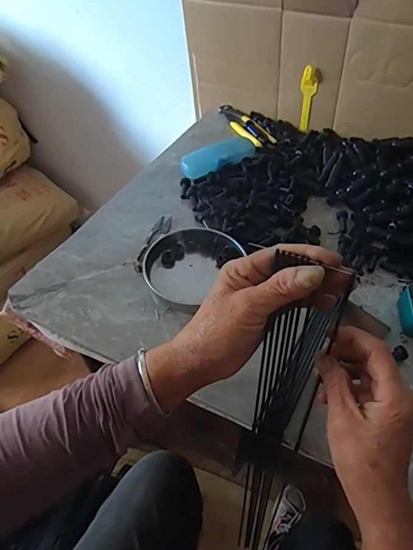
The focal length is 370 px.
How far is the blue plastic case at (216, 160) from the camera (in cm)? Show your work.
Edges: (181, 171), (251, 142)
Real size across the line of sight ≈ 13.7 cm
Size in the image = sqrt((251 - 181)^2 + (171 - 142)^2) = 76 px
Depth = focal length * real size / size in the image = 370 * 13.7 / 76 = 66.7 cm
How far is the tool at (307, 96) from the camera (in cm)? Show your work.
Edges: (312, 66), (301, 131)
Real size across the line of sight ≈ 12.9 cm
Size in the image = sqrt((312 - 301)^2 + (131 - 66)^2) = 66 px
Depth = focal length * real size / size in the image = 370 * 12.9 / 66 = 72.3 cm
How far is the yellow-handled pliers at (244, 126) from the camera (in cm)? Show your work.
Edges: (222, 105), (273, 144)
Real size across the line of sight ≈ 13.0 cm
Size in the image = sqrt((273 - 222)^2 + (144 - 105)^2) = 64 px
Depth = focal length * real size / size in the image = 370 * 13.0 / 64 = 75.2 cm
